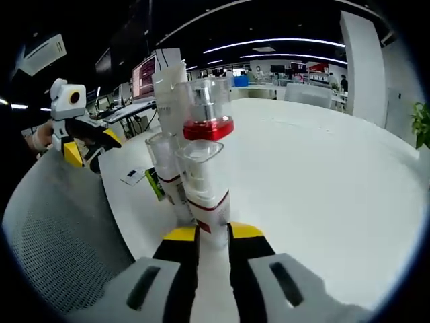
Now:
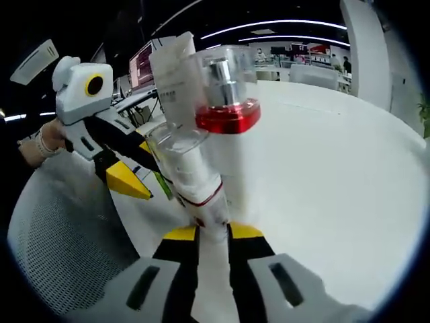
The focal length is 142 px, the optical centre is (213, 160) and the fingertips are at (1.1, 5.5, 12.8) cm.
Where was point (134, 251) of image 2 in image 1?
[126, 248]
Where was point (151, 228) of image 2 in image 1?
[143, 228]
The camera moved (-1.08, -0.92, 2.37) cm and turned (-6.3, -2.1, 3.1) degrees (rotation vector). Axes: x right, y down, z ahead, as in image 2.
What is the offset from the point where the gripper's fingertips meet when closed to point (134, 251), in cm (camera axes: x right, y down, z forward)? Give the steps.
Same point in image 1: (126, 248)
Lens distortion: noticeable, but triangulation still works here
With the camera's turn undone = (126, 248) rotated by (6.3, 2.1, -3.1) degrees = (142, 230)
Parallax in y = 230 - 251 = -21 px
Pixels from centre = 230 - 160 = 70 px
Depth = (focal length * move down - pixels from centre * move ahead) / parallax = (142 * (-0.92) - 70 * 2.37) / (-21) = (-130.64 - 165.9) / (-21) = -296.54 / (-21) = 14.1 cm
Right of the camera: about -10.7 cm
Down from the camera: about 12.3 cm
From the fingertips = (right, down, depth) - fingertips = (-10.7, 12.3, 14.1) - (1.1, 5.5, 12.8) = (-11.8, 6.8, 1.3) cm
If I closed now, would that point be between the fingertips? no
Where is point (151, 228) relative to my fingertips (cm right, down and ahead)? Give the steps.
Same point in image 1: (143, 228)
Lens distortion: too large to triangulate
Depth: about 16.6 cm
Right of the camera: about -8.5 cm
Down from the camera: about 9.3 cm
From the fingertips = (right, down, depth) - fingertips = (-8.5, 9.3, 16.6) - (1.1, 5.5, 12.8) = (-9.6, 3.8, 3.8) cm
If I closed now, would that point be between the fingertips? no
